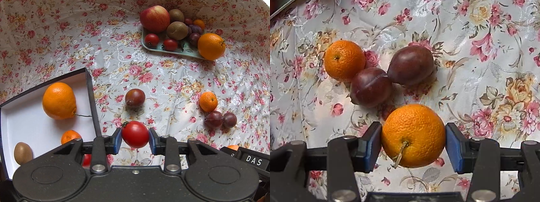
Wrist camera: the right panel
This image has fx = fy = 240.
2 centimetres wide hole, the loose mandarin seen at column 344, row 60 pass or not
a: No b: Yes
a
The stemmed mandarin seen at column 413, row 135 and the loose mandarin seen at column 344, row 60: distance?
a: 7.4 centimetres b: 11.8 centimetres c: 18.9 centimetres d: 30.1 centimetres
b
